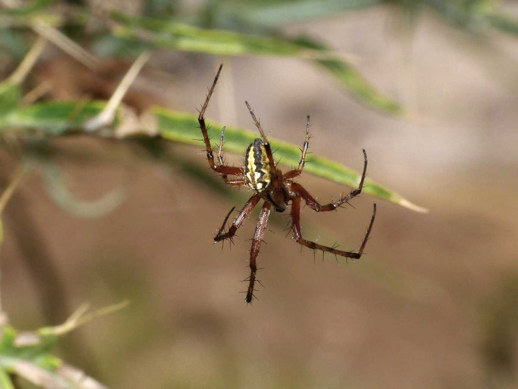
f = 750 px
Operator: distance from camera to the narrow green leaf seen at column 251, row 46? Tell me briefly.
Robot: Its depth is about 0.057 m.
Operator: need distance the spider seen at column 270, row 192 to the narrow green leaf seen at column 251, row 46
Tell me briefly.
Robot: It comes to 0.015 m.
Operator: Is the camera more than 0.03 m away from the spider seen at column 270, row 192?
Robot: Yes
